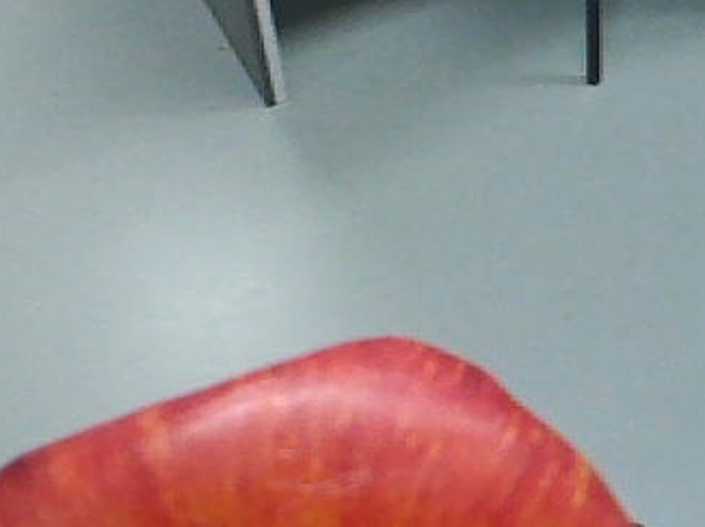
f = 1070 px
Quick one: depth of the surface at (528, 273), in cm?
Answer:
142.2 centimetres.
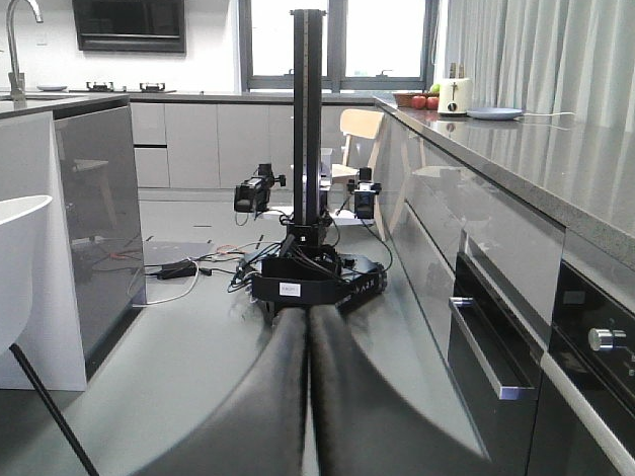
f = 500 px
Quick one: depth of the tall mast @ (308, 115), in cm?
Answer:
194.7 centimetres.
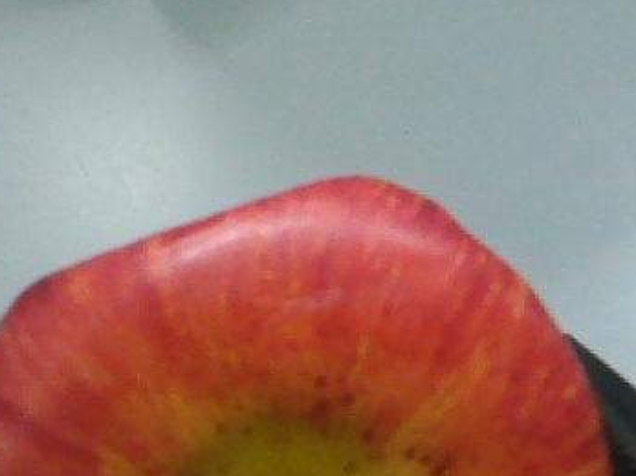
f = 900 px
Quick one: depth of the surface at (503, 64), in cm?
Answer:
145.3 centimetres.
